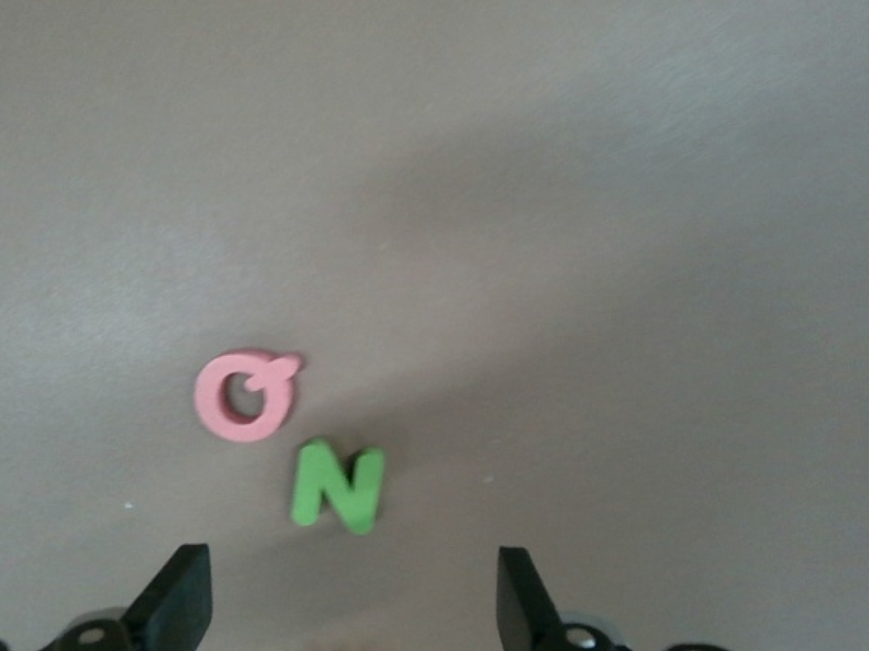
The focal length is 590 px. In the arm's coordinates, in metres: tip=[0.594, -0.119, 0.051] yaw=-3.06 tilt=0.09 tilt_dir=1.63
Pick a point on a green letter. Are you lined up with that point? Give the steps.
Green letter: pixel (321, 476)
Going straight down, the gripper lands at: (361, 512)
Offset right in the image ≈ -0.014 m
Offset up in the image ≈ 0.015 m
Image right, in the arm's axes = (cos(yaw), sin(yaw)) = (cos(-3.06), sin(-3.06)) = (-0.997, -0.082)
Image up, in the arm's axes = (-sin(yaw), cos(yaw)) = (0.082, -0.997)
Move = offset right × image right + offset up × image up = -0.014 × (-0.997, -0.082) + 0.015 × (0.082, -0.997) = (0.015, -0.014) m
New position = tip + move = (0.594, -0.119) + (0.015, -0.014) = (0.609, -0.133) m
Length of the move = √(0.015² + (-0.014)²) = 0.021 m
Lined up (within 0.02 m)? 0.021 ≥ 0.02, so no
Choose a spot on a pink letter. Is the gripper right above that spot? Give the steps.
Pink letter: pixel (271, 373)
Going straight down, the gripper lands at: (361, 512)
Offset right in the image ≈ -0.029 m
Offset up in the image ≈ 0.053 m
Image right, in the arm's axes = (cos(yaw), sin(yaw)) = (cos(-3.06), sin(-3.06)) = (-0.997, -0.082)
Image up, in the arm's axes = (-sin(yaw), cos(yaw)) = (0.082, -0.997)
Move = offset right × image right + offset up × image up = -0.029 × (-0.997, -0.082) + 0.053 × (0.082, -0.997) = (0.033, -0.050) m
New position = tip + move = (0.594, -0.119) + (0.033, -0.050) = (0.627, -0.169) m
Length of the move = √(0.033² + (-0.050)²) = 0.060 m
Lined up (within 0.02 m)? 0.060 ≥ 0.02, so no
